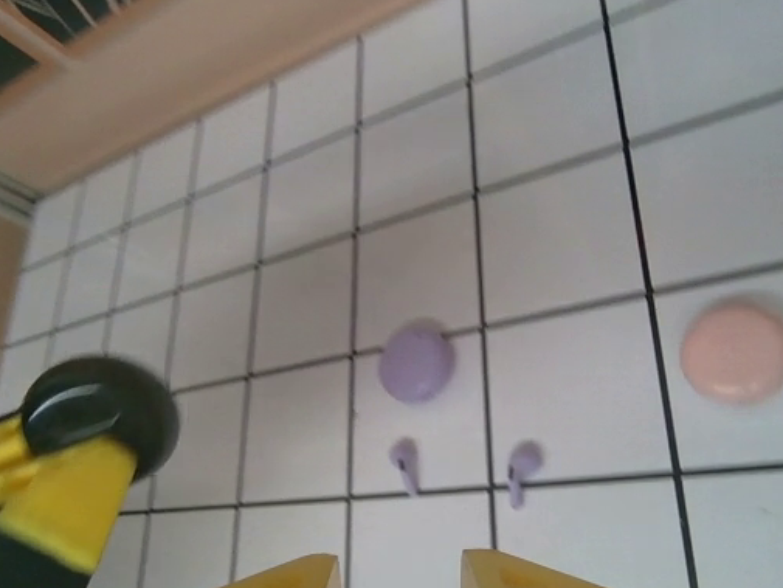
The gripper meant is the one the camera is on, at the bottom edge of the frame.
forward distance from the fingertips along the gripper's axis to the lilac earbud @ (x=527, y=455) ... 21.8 cm
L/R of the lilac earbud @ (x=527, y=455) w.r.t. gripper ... right
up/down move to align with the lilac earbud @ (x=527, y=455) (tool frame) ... down by 13.2 cm
